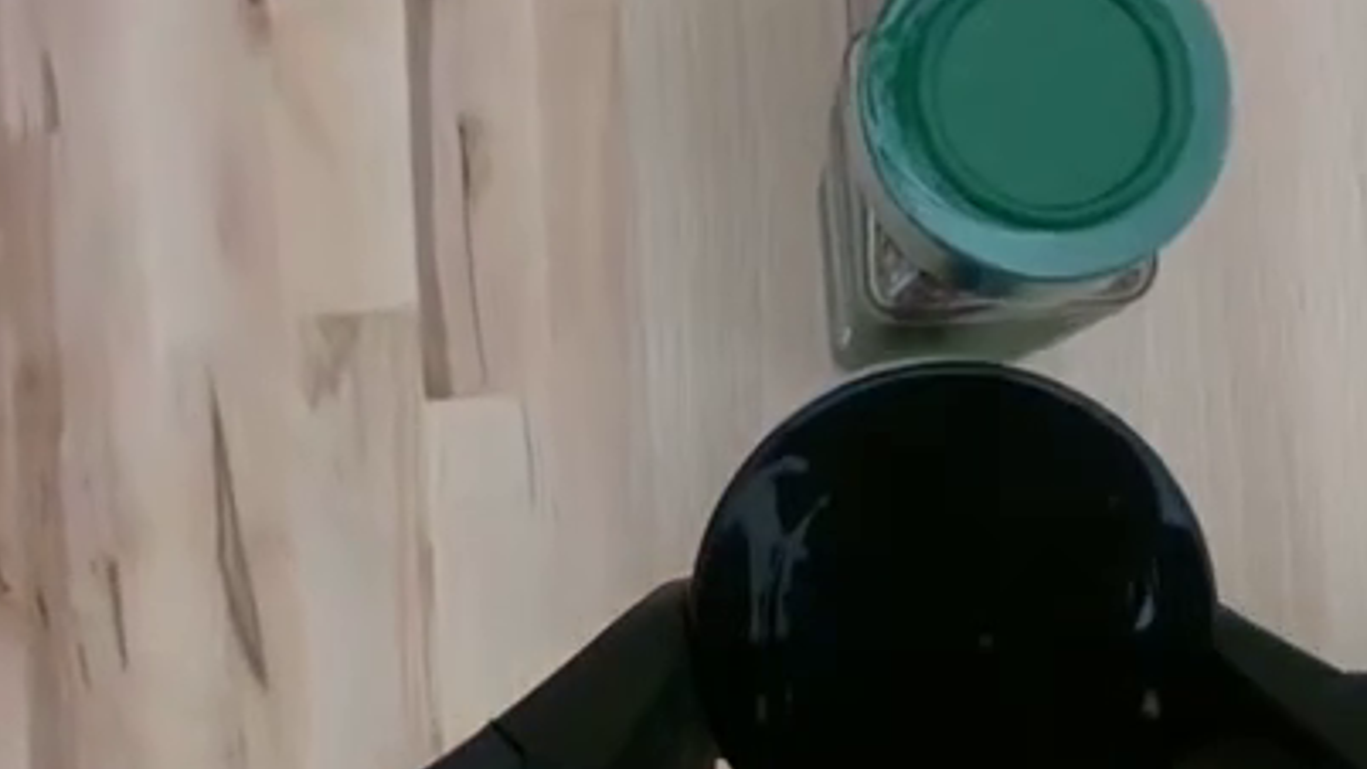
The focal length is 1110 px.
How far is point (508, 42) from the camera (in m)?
0.378
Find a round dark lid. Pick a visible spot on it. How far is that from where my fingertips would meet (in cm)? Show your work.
Where the fingertips would meet: pixel (947, 646), depth ≈ 10.9 cm
Round dark lid: pixel (950, 624), depth ≈ 8.9 cm
Forward = object depth - fingertip depth = 8.9 - 10.9 = -2.0 cm
Right of the fingertips ≈ -0.2 cm
Down from the fingertips ≈ -0.5 cm
Total distance = √(forward² + right² + down²) = √((-2.0)² + (-0.2)² + (-0.5)²) = 2.1 cm
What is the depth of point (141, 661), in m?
0.364
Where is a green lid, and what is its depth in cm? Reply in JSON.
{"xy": [1045, 86], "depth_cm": 12.9}
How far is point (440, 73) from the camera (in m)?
0.376
